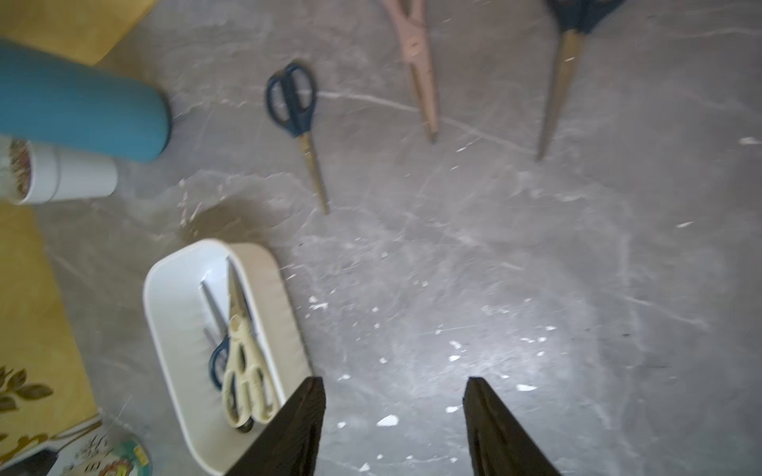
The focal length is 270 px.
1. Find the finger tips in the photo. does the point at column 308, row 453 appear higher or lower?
In the photo, the point at column 308, row 453 appears lower than the finger tips.
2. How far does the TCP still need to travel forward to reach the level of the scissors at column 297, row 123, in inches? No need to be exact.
Something like 10 inches.
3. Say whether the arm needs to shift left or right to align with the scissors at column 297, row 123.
Easy: left.
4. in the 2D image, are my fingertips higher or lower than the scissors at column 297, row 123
The fingertips are lower in the 2D image.
